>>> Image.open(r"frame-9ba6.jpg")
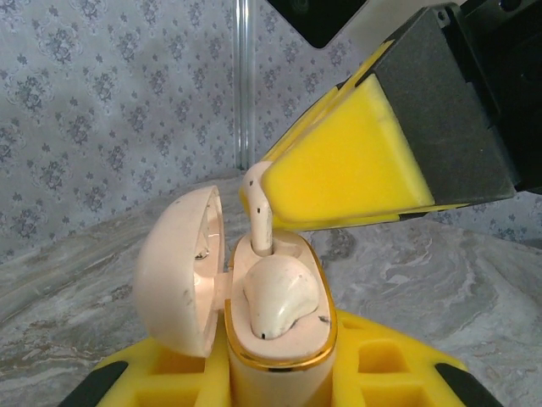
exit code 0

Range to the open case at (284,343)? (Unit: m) 0.058
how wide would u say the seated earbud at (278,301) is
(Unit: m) 0.014
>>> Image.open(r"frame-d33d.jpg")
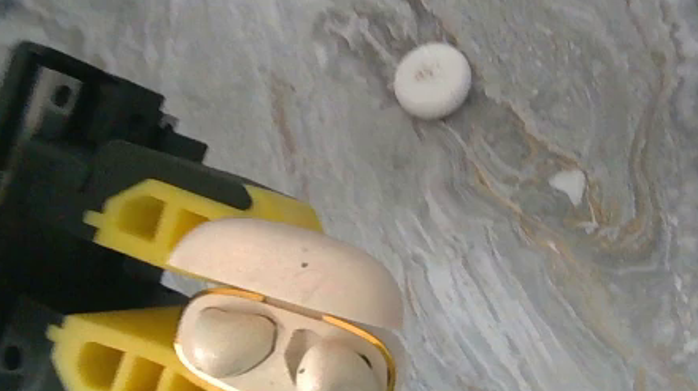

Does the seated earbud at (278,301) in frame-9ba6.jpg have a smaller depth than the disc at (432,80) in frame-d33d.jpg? yes
